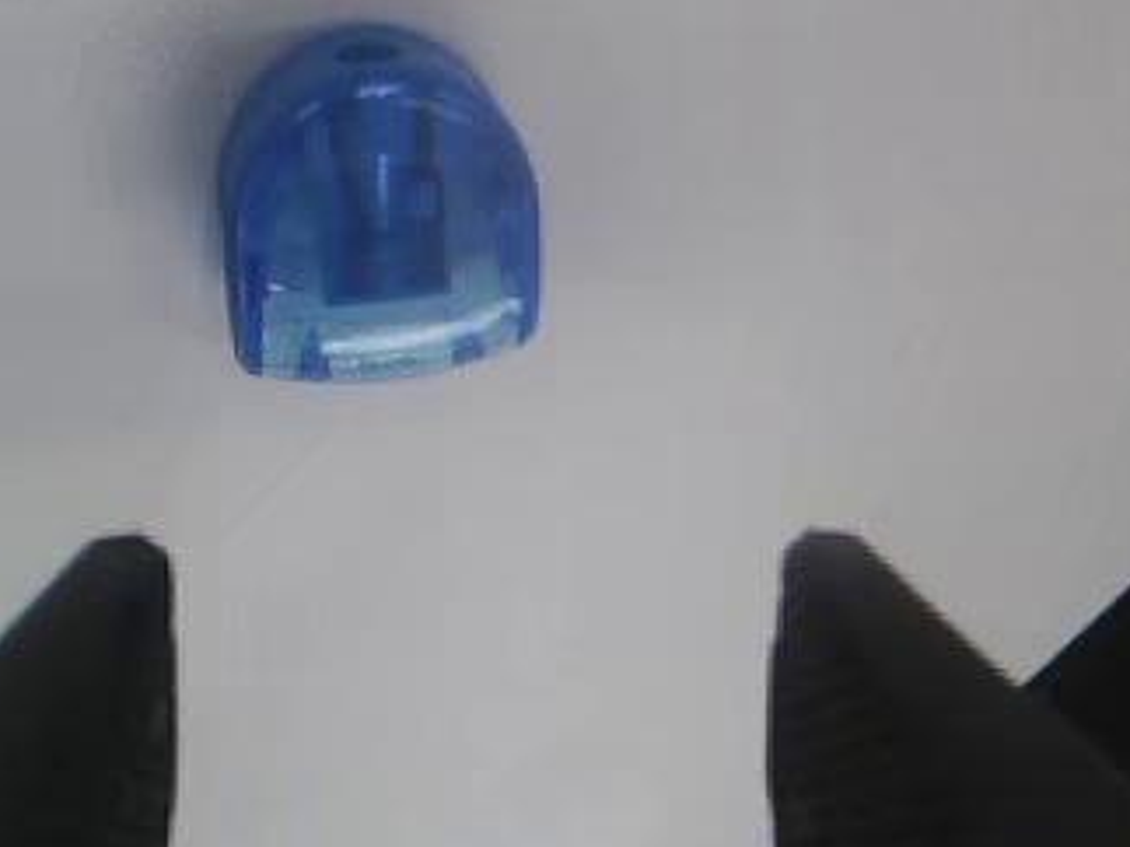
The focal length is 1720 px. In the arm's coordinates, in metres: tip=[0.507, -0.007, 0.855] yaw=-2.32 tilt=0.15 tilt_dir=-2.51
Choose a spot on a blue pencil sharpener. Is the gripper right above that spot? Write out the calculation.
Blue pencil sharpener: at (379, 187)
Going straight down, the gripper lands at: (374, 229)
Gap right in the picture ≈ 0.001 m
Gap up in the picture ≈ 0.005 m
Picture right, in the arm's axes = (cos(yaw), sin(yaw)) = (cos(-2.32), sin(-2.32)) = (-0.681, -0.732)
Picture up, in the arm's axes = (-sin(yaw), cos(yaw)) = (0.732, -0.681)
Move = gap right · picture right + gap up · picture up = 0.001 · (-0.681, -0.732) + 0.005 · (0.732, -0.681) = (0.003, -0.004) m
Goal = tip + move = (0.507, -0.007) + (0.003, -0.004) = (0.510, -0.011) m
Length of the move = √(0.003² + (-0.004)²) = 0.005 m
Lined up (within 0.02 m)? 0.005 < 0.02, so yes
